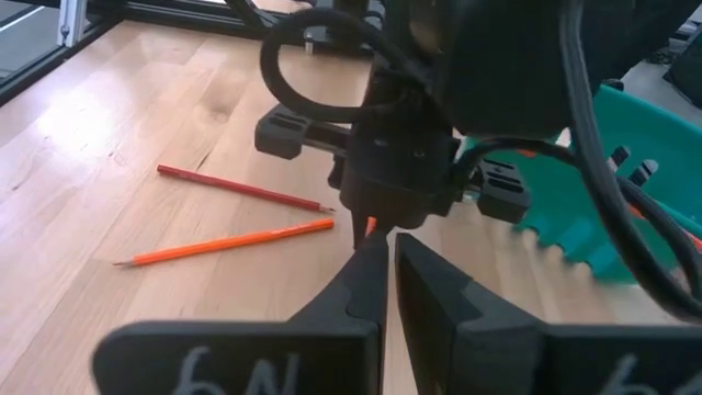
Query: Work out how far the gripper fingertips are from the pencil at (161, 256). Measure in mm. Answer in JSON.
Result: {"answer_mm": 233}
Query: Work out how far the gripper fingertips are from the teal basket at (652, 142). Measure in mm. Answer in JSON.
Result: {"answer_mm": 369}
